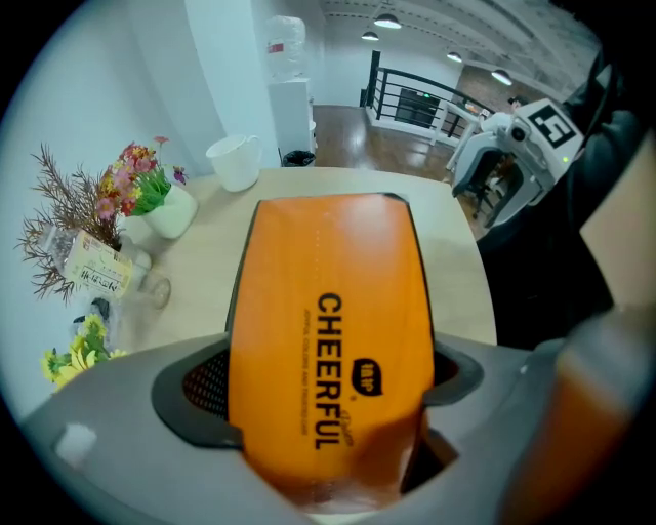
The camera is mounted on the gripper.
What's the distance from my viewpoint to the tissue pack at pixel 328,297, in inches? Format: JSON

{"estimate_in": 3.0}

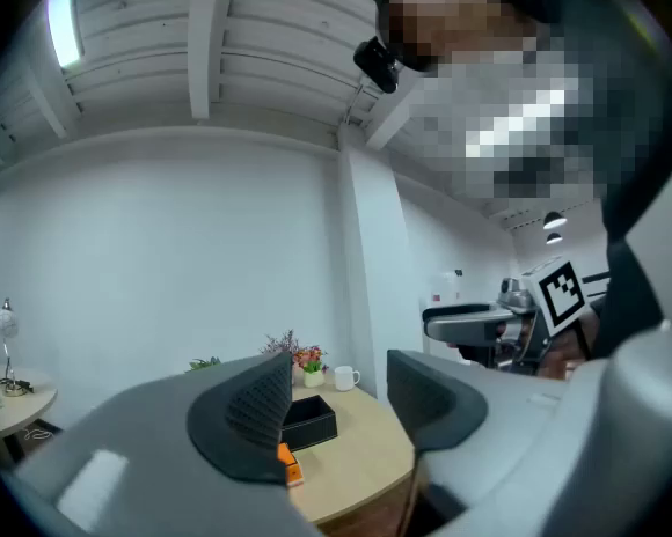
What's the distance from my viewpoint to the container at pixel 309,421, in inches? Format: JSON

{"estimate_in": 15.0}

